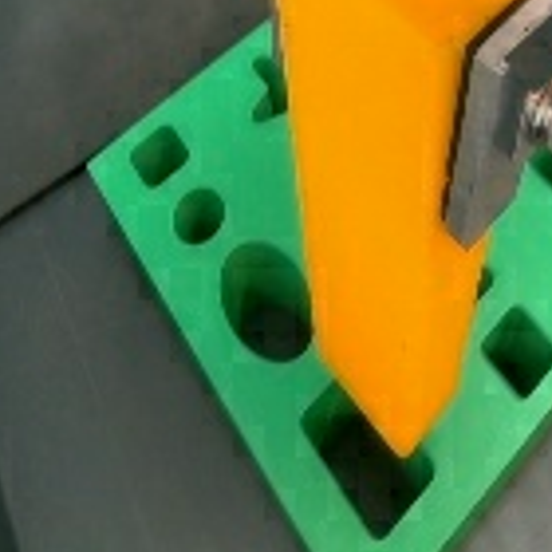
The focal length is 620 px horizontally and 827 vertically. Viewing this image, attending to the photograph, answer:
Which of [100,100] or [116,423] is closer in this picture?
[116,423]

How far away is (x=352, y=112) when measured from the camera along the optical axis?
0.450ft

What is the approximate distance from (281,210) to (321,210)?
0.470 feet

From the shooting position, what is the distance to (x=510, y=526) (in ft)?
0.94

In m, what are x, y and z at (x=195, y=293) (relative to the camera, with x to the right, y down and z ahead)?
(-0.038, 0.006, 0.305)

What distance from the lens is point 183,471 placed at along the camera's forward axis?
325 millimetres

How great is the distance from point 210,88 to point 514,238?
0.18 metres

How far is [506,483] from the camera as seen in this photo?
0.30 metres

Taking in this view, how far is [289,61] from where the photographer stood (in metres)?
0.15

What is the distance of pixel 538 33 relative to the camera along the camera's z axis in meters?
0.10

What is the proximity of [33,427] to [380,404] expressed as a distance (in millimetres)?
212

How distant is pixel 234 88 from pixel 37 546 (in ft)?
0.67

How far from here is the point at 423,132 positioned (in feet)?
0.39

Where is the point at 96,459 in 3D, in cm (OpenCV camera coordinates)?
(-9.2, 7.1, 33.5)

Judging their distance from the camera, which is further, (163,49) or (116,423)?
(163,49)

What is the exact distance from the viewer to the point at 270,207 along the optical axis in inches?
12.57

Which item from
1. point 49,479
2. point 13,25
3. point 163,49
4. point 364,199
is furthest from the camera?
point 163,49

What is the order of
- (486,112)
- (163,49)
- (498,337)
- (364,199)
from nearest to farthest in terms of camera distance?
1. (486,112)
2. (364,199)
3. (498,337)
4. (163,49)

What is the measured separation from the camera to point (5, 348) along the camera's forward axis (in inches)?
14.54

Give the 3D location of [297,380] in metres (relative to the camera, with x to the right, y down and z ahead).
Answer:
(0.010, 0.035, 0.280)

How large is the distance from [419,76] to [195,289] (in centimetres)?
20.7

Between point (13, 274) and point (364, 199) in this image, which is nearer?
point (364, 199)

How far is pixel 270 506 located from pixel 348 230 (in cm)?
17.3
